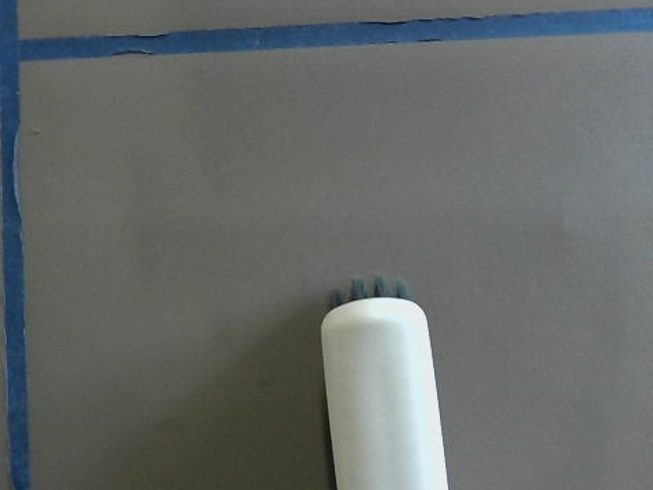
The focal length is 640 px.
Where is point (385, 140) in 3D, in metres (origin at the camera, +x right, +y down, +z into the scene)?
(0.026, -0.046, 0.286)

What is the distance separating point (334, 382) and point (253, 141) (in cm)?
11.7

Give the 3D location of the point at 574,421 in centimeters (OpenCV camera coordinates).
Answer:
(11.0, 7.8, 27.9)

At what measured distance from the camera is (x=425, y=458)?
0.753 feet

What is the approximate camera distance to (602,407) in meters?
0.279

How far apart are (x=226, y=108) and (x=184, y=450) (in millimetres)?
157

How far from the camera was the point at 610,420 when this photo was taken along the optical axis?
10.97 inches

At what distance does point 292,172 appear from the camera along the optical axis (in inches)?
11.37

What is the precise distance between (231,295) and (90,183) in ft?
0.270

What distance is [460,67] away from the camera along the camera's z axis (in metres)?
0.285

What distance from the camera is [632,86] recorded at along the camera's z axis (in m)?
0.280

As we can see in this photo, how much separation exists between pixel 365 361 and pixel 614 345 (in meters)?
0.123

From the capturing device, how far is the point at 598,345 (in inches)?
11.00

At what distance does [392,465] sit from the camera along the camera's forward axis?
0.747ft

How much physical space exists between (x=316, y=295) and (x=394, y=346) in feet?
0.218

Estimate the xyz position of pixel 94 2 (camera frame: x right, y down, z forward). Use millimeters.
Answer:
(-105, -110, 295)

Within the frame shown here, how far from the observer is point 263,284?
0.289 meters
